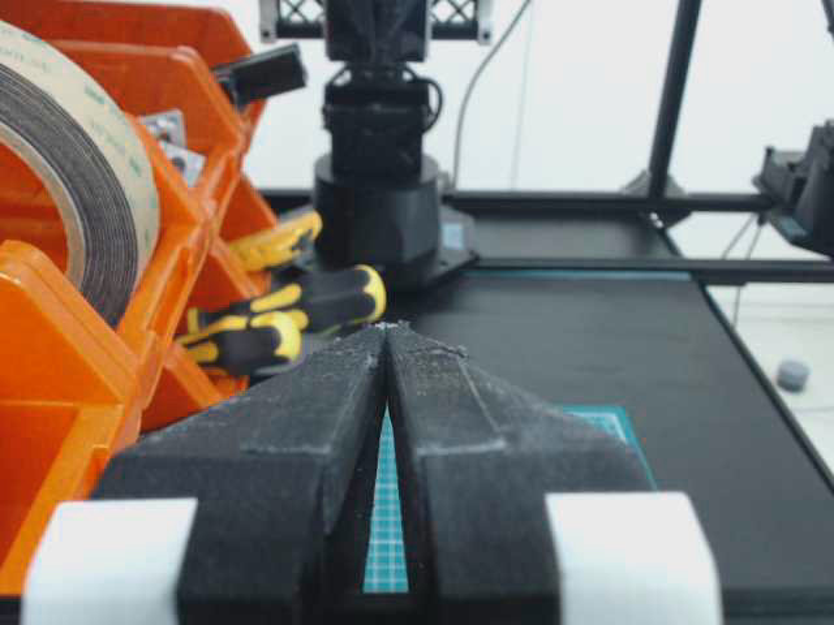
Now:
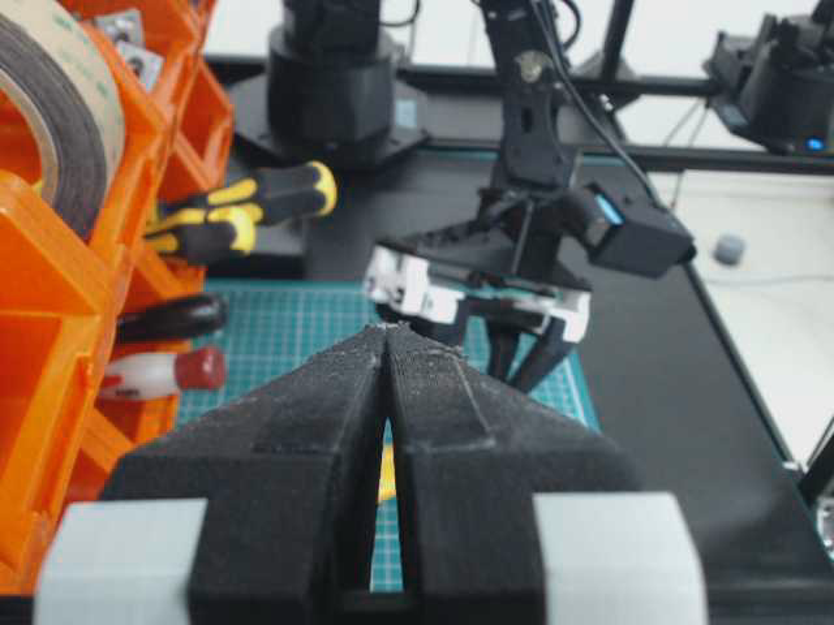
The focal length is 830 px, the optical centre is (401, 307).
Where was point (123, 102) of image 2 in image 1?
[159, 186]
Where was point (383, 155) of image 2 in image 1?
[432, 276]
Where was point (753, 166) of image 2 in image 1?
[818, 275]
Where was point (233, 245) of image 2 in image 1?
[277, 351]
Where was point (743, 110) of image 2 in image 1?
[801, 221]
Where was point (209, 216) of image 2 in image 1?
[251, 322]
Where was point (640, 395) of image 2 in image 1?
[725, 518]
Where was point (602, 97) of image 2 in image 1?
[652, 215]
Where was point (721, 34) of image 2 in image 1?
[769, 149]
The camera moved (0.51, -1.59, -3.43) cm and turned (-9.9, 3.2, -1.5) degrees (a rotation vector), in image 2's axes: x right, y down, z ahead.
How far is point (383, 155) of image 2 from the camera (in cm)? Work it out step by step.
In image 1: (432, 276)
Lens distortion: small
With the camera's turn undone = (432, 276) rotated by (9.9, -3.2, 1.5) degrees = (388, 130)
Shift in y = 130 − 155 = -25 px
Pixels from centre = 130 − 307 = -177 px
Depth = (focal length × move down − pixels from centre × move ahead) ÷ shift = (830 × (-1.59) − (-177) × (-3.43)) ÷ (-25) = (-1319.7 − 607.11) ÷ (-25) = -1926.81 ÷ (-25) = 77.1 cm
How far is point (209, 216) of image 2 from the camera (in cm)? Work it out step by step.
In image 1: (251, 322)
Lens distortion: small
With the camera's turn undone = (251, 322) rotated by (9.9, -3.2, 1.5) degrees = (202, 172)
Shift in y = 172 − 216 = -44 px
Pixels from centre = 172 − 307 = -135 px
Depth = (focal length × move down − pixels from centre × move ahead) ÷ shift = (830 × (-1.59) − (-135) × (-3.43)) ÷ (-44) = (-1319.7 − 463.05) ÷ (-44) = -1782.75 ÷ (-44) = 40.5 cm
